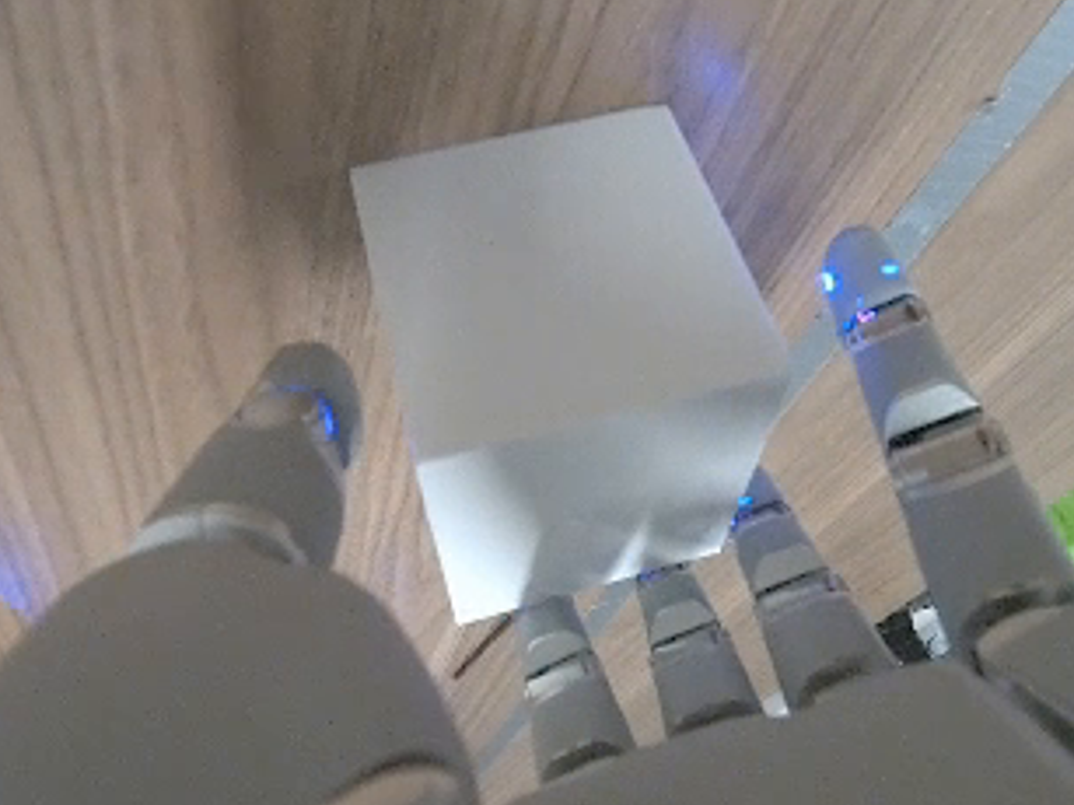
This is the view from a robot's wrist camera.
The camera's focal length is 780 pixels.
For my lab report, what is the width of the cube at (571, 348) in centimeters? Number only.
6.5
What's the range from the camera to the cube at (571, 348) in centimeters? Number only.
13.4
